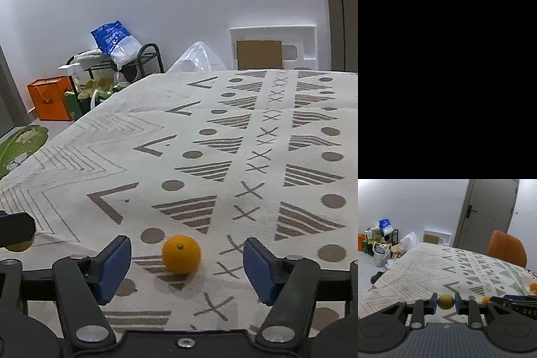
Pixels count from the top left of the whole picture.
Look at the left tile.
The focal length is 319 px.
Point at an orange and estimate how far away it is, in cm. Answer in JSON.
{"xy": [182, 254], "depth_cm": 18.9}
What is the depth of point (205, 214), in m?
0.233
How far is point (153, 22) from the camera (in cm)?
177.3
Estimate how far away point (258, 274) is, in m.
0.108
